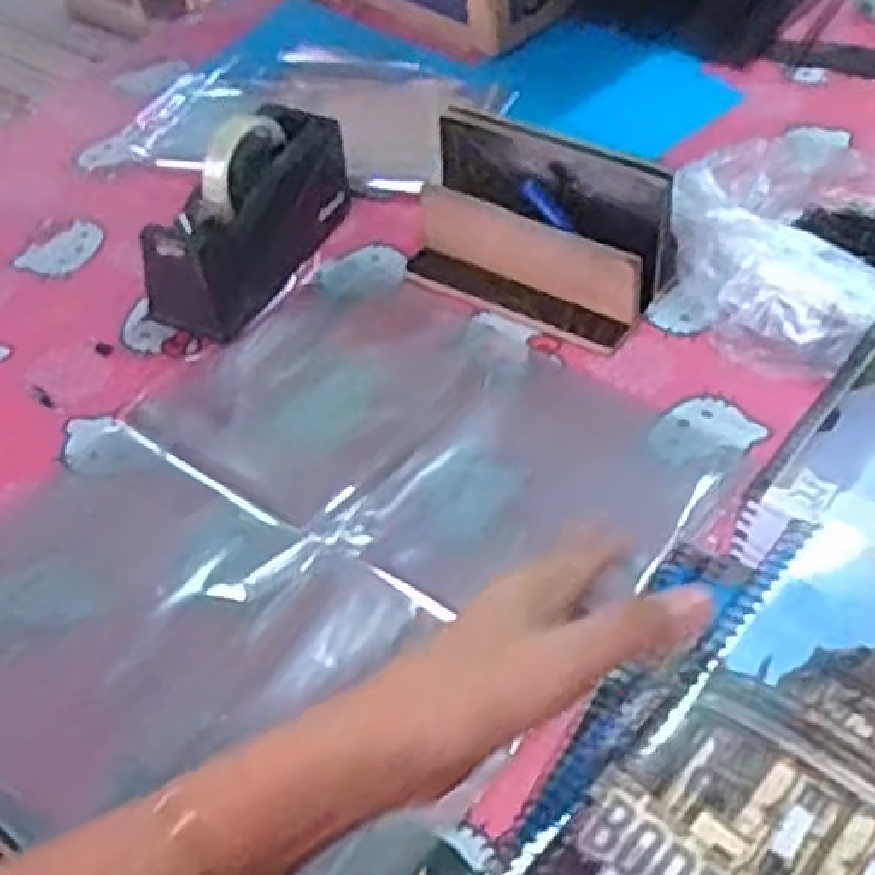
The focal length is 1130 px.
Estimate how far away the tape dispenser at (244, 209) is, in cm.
89.8
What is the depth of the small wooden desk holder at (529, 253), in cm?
88.3
